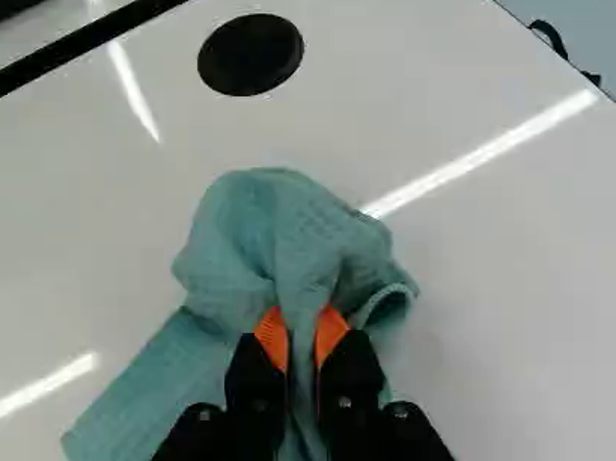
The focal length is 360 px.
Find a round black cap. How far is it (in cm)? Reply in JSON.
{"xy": [249, 56], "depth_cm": 29.6}
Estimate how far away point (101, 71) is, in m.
0.31
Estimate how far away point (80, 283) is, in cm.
24.5
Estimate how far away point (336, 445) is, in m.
0.11
